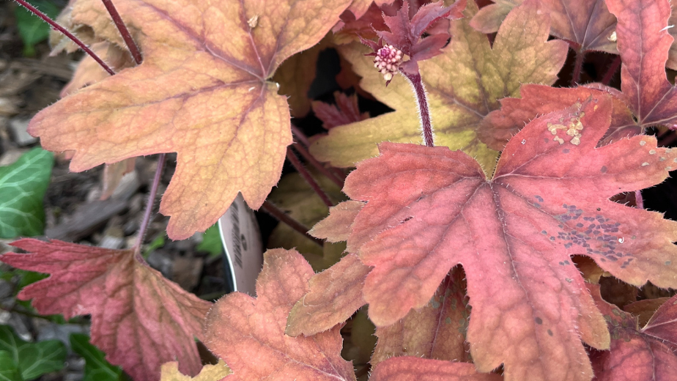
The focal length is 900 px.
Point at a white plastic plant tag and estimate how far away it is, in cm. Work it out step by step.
Pixel: (242, 245)
Opposite edges: (236, 197), (248, 294)
Apparent span = √((248 - 236)² + (294 - 197)²) = 98 px
True span ≈ 3.0 cm
Distance from the camera = focal length × true span / apparent span = 900 × 3.0 / 98 = 27.6 cm
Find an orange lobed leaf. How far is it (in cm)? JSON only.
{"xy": [519, 250], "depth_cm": 21.2}
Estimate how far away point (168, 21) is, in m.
0.270
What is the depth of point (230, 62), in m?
0.265
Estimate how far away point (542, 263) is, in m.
0.209
